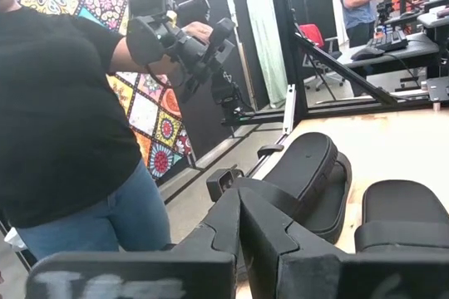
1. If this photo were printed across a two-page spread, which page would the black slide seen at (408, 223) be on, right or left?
Right.
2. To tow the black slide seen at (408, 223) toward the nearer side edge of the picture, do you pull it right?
Yes.
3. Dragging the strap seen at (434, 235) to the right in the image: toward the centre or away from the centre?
Away from the centre.
